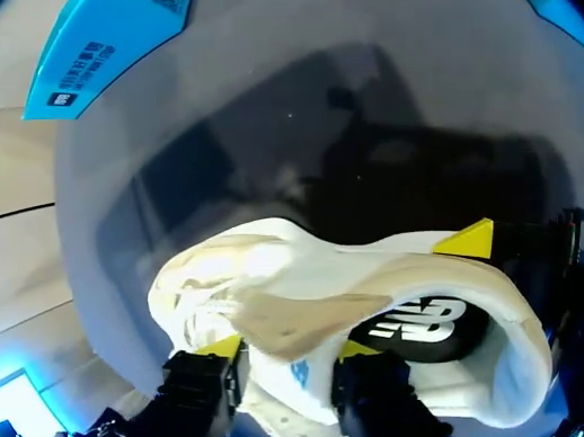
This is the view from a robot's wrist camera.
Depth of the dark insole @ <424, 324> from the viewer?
The depth is 11.8 cm.

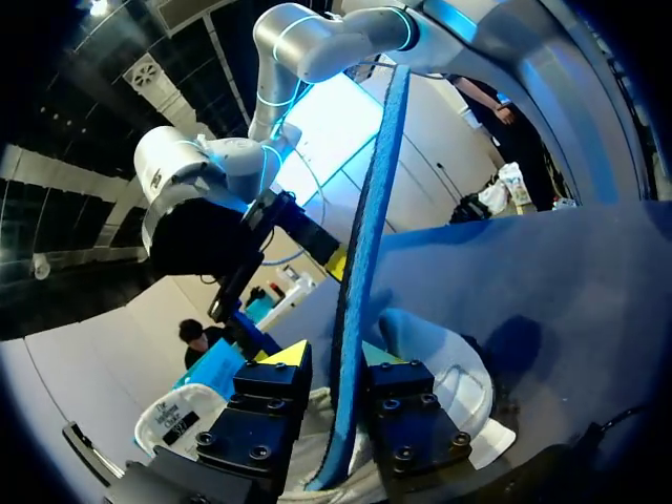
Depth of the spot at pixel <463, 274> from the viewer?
The depth is 27.3 cm.

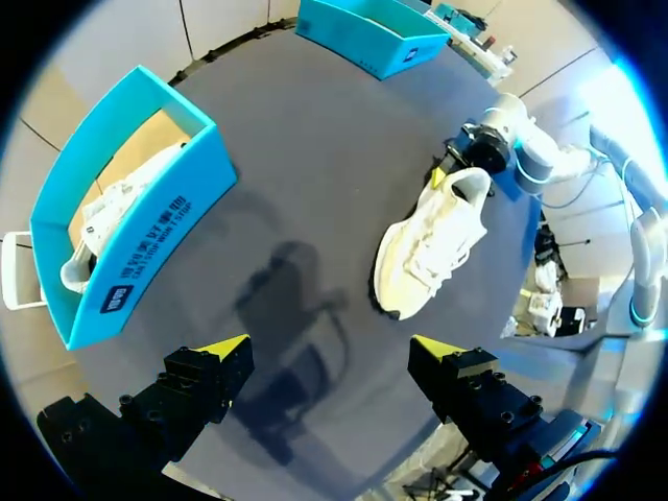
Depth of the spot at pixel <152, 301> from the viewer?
The depth is 26.5 cm.

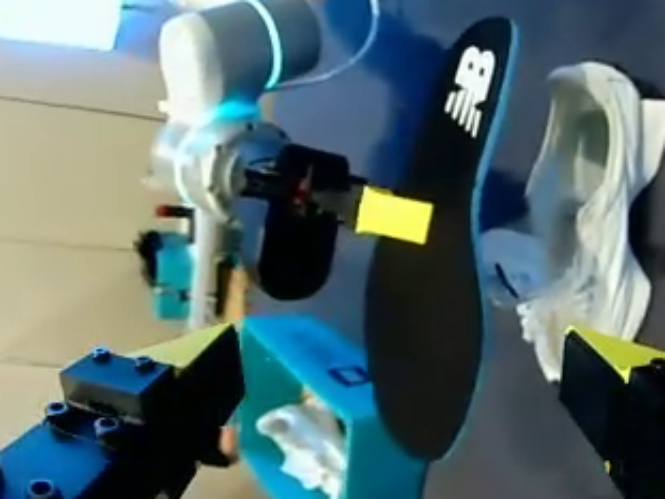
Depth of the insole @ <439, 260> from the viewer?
The depth is 23.0 cm.

